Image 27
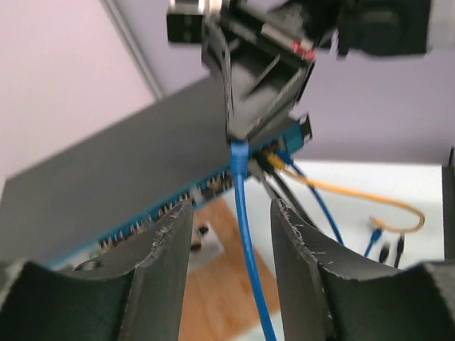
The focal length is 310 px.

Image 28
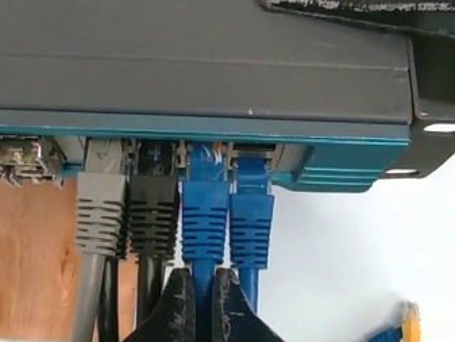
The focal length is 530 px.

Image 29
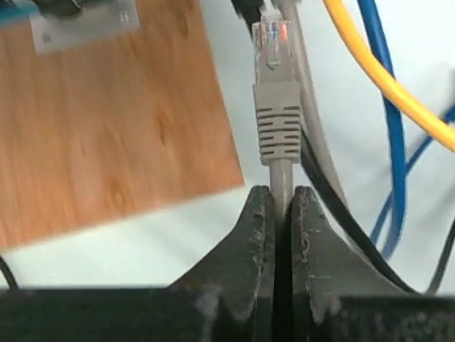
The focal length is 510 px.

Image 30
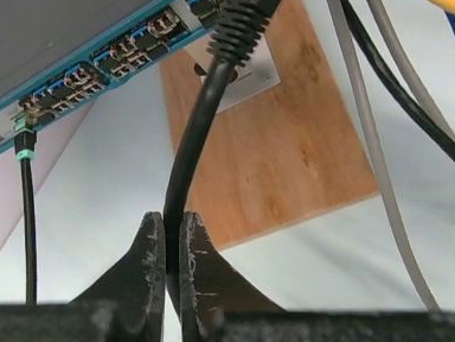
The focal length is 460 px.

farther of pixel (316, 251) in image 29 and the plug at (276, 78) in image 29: the plug at (276, 78) in image 29
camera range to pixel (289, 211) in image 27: 12.8 centimeters
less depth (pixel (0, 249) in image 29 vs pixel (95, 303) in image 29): pixel (95, 303) in image 29
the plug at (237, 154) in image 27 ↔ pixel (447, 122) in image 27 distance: 63.4 centimeters
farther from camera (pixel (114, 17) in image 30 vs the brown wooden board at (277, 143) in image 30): the brown wooden board at (277, 143) in image 30
